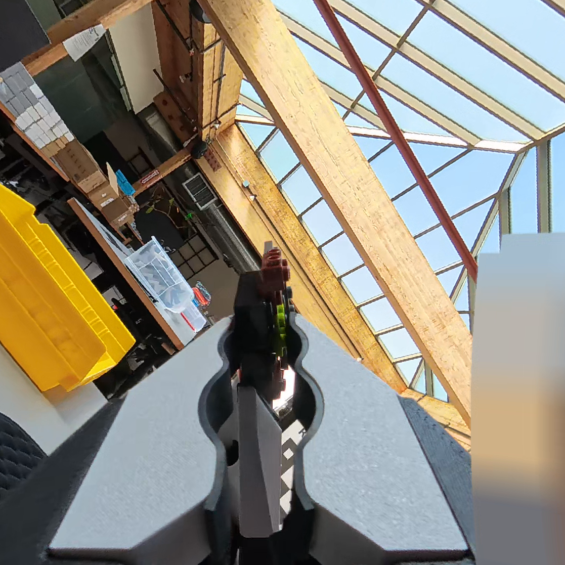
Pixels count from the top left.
Prompt: Estimate, in the real 3D scene, the distance from the assembly at (273, 273) to the yellow bin at (7, 273).
Response: 49.2 cm

Prompt: Give an estimate of the distance between point (259, 278) and point (216, 552).
Response: 8.8 cm

Prompt: Looking at this photo, what's the depth of point (216, 552)?
Response: 7.1 cm

Prompt: i need the depth for the assembly at (273, 273)
Response: 13.9 cm

Prompt: Point (558, 100) — depth?
Response: 561.9 cm

Prompt: Out of the yellow bin at (7, 273) and point (259, 278), which is closer in?
Response: Point (259, 278)

Prompt: In the actual world, point (558, 100) is how far from point (51, 488)?
Response: 685.9 cm

